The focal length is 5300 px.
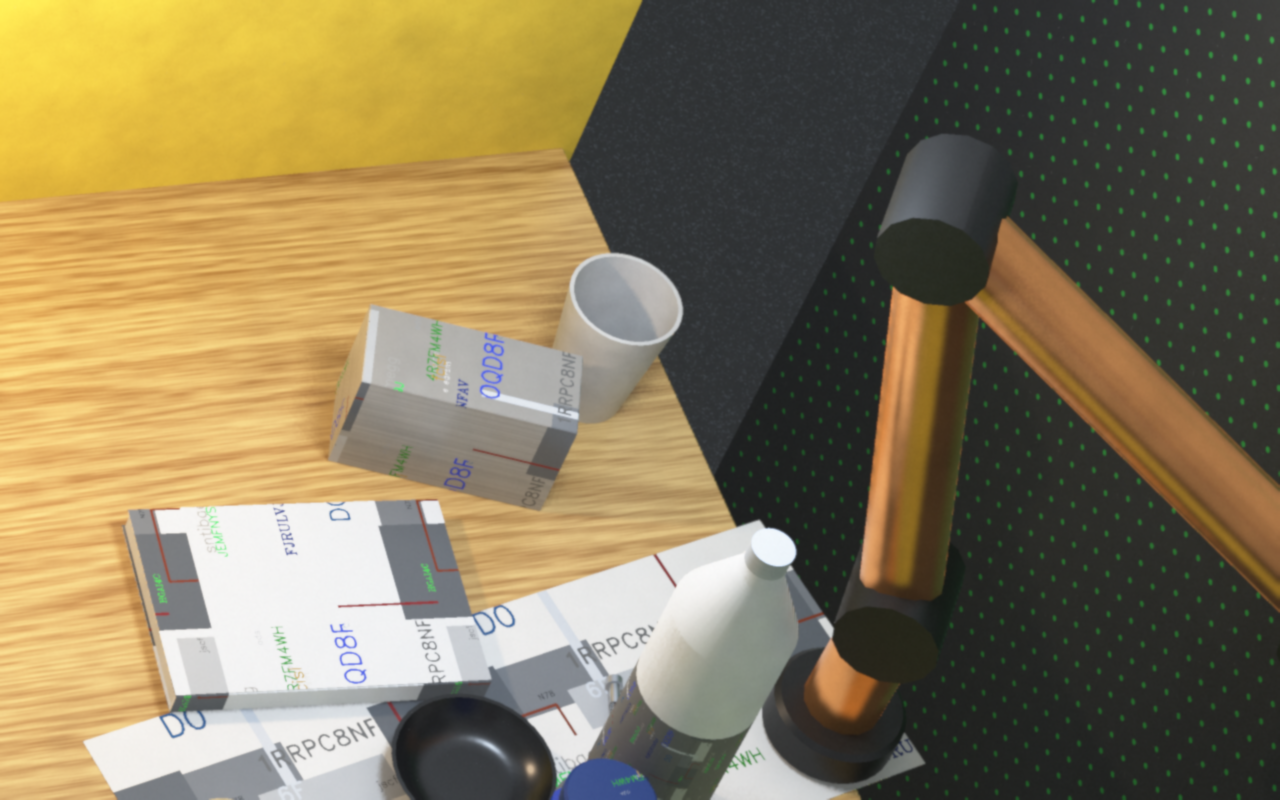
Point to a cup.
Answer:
[615,327]

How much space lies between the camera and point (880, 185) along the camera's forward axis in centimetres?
425.4

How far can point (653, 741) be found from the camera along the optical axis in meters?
3.54

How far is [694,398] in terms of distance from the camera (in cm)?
475.2

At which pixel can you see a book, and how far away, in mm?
(304, 604), 3665 mm

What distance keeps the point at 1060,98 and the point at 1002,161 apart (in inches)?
24.36

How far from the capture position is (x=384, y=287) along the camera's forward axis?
153.43 inches

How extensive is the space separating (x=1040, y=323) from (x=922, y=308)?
0.271ft

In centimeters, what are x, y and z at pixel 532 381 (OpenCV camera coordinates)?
(-7.6, -1.3, 375.8)

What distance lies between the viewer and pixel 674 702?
3.50 metres

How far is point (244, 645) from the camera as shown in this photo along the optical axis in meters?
3.63

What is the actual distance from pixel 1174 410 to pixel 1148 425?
0.02 metres

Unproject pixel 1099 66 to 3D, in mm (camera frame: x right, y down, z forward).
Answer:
(342, -248, 3945)

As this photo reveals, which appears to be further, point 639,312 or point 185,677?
point 639,312

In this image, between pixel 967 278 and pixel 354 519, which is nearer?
pixel 967 278

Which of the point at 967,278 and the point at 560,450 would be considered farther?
the point at 560,450

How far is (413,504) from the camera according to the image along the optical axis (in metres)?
3.75

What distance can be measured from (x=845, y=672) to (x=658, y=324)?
0.33 meters

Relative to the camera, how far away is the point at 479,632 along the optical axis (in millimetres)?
3722
